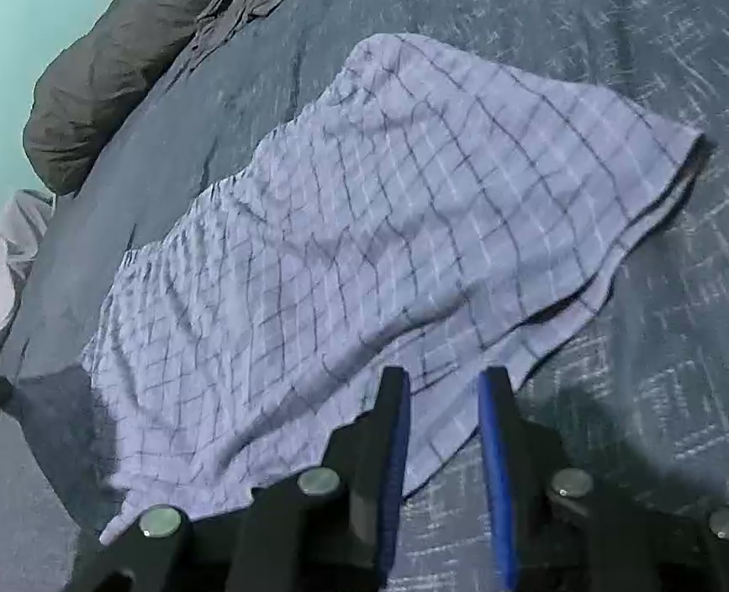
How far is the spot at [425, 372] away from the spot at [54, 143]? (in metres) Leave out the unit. 1.144
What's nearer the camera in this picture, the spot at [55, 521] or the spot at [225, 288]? spot at [225, 288]
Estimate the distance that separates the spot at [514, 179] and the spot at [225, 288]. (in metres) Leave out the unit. 0.189
